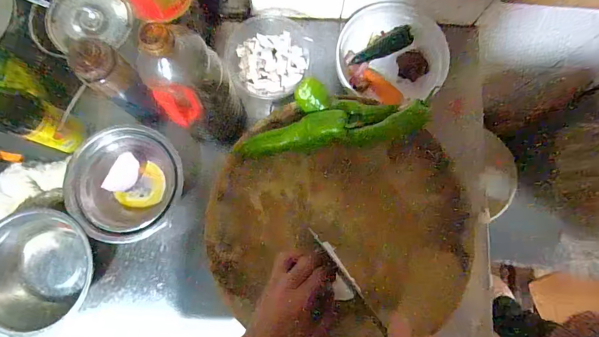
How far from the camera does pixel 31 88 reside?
57.0 cm

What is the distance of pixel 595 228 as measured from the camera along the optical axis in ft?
2.84

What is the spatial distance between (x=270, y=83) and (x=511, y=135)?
830 millimetres

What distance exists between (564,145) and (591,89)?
5.95 inches

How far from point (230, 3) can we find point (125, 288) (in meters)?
0.52

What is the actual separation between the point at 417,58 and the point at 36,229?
0.72m

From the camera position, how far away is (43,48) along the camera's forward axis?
0.61 m

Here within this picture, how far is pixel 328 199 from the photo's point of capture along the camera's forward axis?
21.31 inches

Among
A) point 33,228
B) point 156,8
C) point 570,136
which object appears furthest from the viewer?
point 570,136

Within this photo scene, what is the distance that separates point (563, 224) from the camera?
95.7 cm

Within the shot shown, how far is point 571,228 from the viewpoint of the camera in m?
0.93

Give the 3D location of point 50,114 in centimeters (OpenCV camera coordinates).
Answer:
(-37.2, -8.1, 54.1)

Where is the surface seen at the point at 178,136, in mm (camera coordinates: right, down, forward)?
(-206, -54, 617)

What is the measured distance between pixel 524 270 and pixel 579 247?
65.2 centimetres

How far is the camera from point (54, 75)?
1.989 feet

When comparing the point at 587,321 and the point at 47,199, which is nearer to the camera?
the point at 47,199

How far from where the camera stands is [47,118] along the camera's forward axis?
53.9cm

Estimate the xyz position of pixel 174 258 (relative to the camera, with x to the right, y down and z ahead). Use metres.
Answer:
(-0.216, 0.155, 0.625)

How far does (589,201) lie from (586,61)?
33.5 centimetres

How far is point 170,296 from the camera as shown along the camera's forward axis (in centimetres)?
61.6

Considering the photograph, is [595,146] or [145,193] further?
[595,146]

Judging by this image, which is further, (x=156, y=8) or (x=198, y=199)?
(x=198, y=199)

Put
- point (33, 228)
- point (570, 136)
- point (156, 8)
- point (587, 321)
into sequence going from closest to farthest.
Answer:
point (156, 8) → point (33, 228) → point (587, 321) → point (570, 136)
